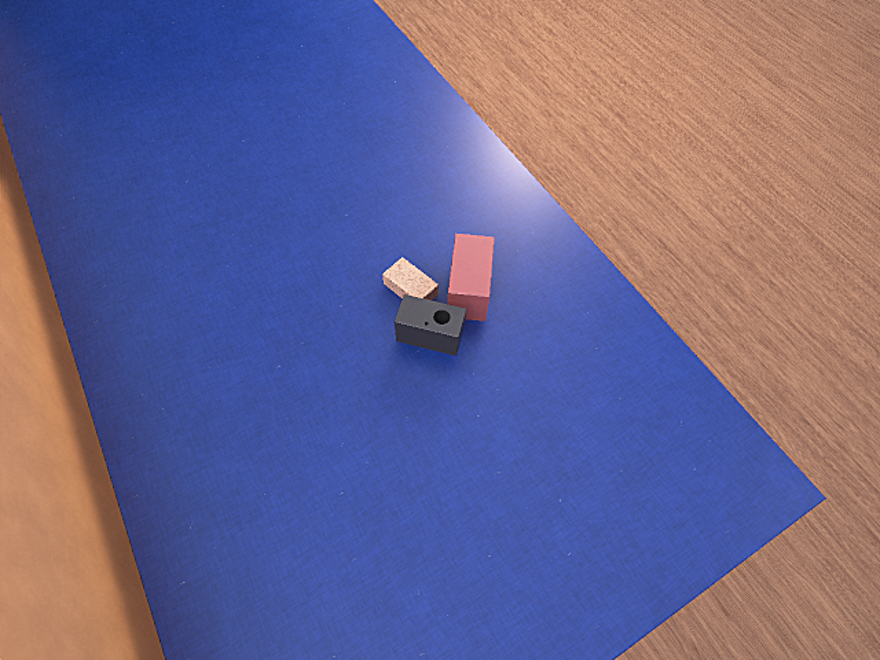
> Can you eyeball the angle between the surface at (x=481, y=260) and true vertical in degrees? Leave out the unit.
90
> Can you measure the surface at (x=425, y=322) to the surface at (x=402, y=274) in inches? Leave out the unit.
4.5
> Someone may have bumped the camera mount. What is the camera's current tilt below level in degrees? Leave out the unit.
60
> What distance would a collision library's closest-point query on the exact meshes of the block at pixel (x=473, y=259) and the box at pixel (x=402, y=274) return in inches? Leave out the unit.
0.7
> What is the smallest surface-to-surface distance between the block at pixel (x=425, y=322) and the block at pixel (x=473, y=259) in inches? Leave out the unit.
0.5
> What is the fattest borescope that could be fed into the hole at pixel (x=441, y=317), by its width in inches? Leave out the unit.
1.0
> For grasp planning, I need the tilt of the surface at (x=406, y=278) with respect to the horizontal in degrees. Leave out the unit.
0
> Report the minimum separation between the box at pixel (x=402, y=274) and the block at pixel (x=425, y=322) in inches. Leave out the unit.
0.4
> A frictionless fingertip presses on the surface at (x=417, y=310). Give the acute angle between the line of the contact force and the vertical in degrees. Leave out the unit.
0
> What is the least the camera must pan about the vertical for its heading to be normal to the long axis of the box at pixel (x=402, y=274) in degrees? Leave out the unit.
42
